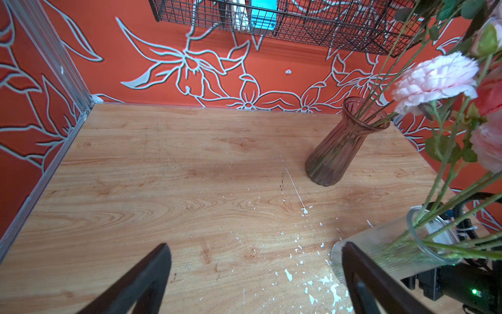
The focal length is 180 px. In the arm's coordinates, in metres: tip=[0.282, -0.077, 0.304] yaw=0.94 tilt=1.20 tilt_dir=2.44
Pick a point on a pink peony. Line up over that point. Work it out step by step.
Pink peony: pixel (441, 76)
Going straight down, the gripper lands at: (224, 298)
Offset right in the image ≈ 0.199 m
Offset up in the image ≈ 0.154 m
Image right, in the arm's axes = (cos(yaw), sin(yaw)) = (cos(0.94), sin(0.94)) = (0.590, 0.808)
Image up, in the arm's axes = (-sin(yaw), cos(yaw)) = (-0.808, 0.590)
Move = offset right · image right + offset up · image up = 0.199 · (0.590, 0.808) + 0.154 · (-0.808, 0.590) = (-0.007, 0.252) m
Target = tip + move = (0.282, -0.077) + (-0.007, 0.252) = (0.275, 0.175) m
Length of the move = √((-0.007)² + 0.252²) = 0.252 m
Lined up already (within 0.02 m)? 0.252 ≥ 0.02, so no
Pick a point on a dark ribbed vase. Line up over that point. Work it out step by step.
Dark ribbed vase: pixel (328, 161)
Going straight down, the gripper lands at: (224, 298)
Offset right in the image ≈ 0.227 m
Offset up in the image ≈ 0.244 m
Image right, in the arm's axes = (cos(yaw), sin(yaw)) = (cos(0.94), sin(0.94)) = (0.590, 0.808)
Image up, in the arm's axes = (-sin(yaw), cos(yaw)) = (-0.808, 0.590)
Move = offset right · image right + offset up · image up = 0.227 · (0.590, 0.808) + 0.244 · (-0.808, 0.590) = (-0.063, 0.327) m
Target = tip + move = (0.282, -0.077) + (-0.063, 0.327) = (0.219, 0.250) m
Length of the move = √((-0.063)² + 0.327²) = 0.333 m
Lined up already (within 0.02 m)? 0.333 ≥ 0.02, so no
